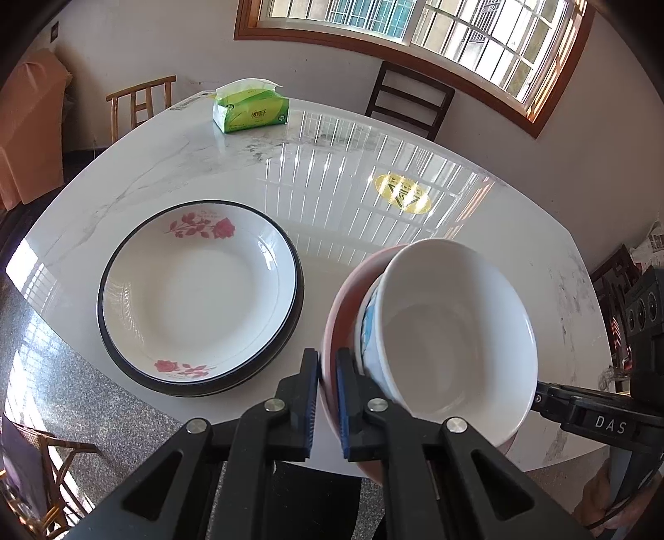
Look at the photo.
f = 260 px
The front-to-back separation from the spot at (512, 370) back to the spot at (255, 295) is 90 millimeters.
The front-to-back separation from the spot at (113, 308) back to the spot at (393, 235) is 158 millimeters.
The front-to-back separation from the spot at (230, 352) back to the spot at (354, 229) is 125 millimeters.
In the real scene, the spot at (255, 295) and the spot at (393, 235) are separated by 193 millimeters, point to point.
